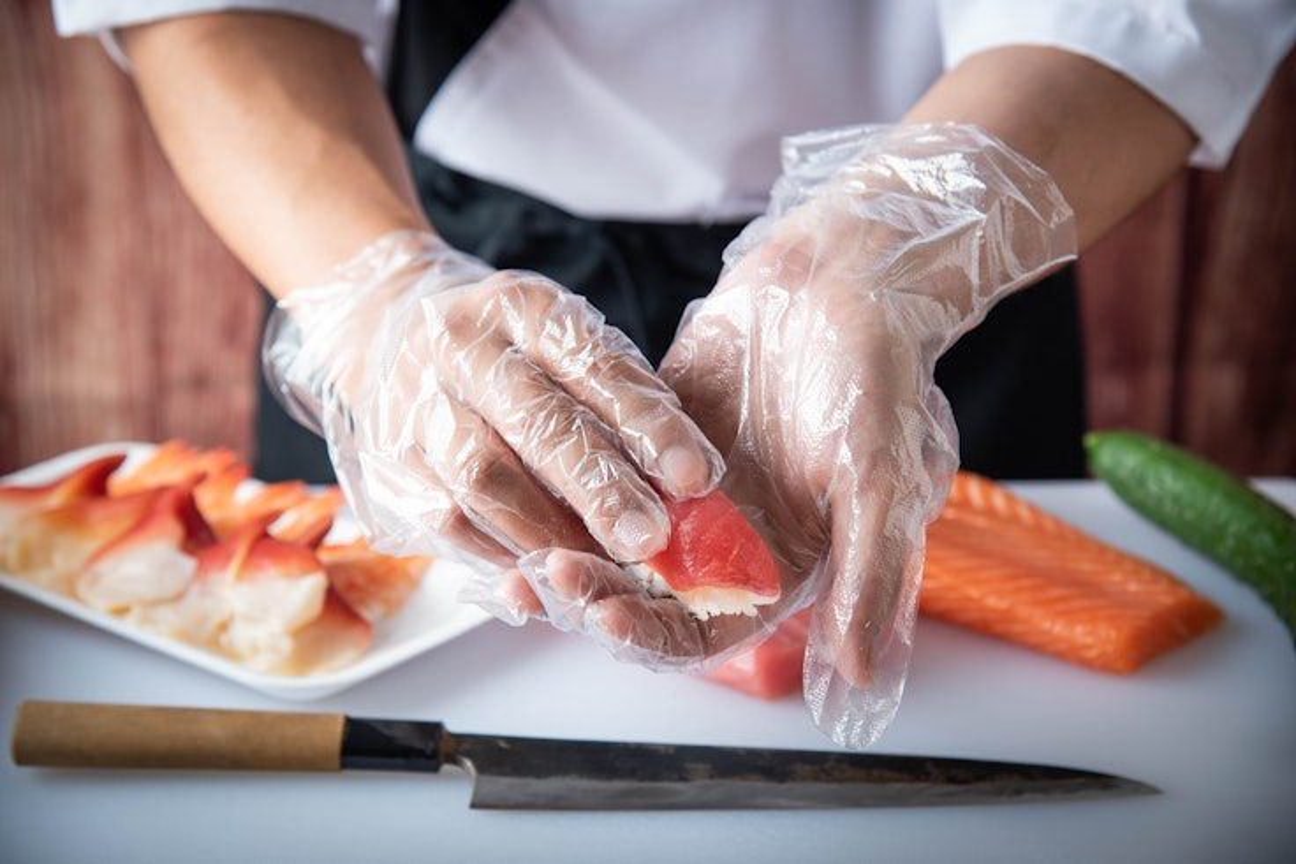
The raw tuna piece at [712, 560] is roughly 3.2 cm across.
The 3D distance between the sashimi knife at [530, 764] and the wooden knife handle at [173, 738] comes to 11.5 cm.
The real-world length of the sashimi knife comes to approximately 36.6 cm.
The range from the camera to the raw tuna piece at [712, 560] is 56.7 cm.
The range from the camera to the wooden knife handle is 61.9 cm.
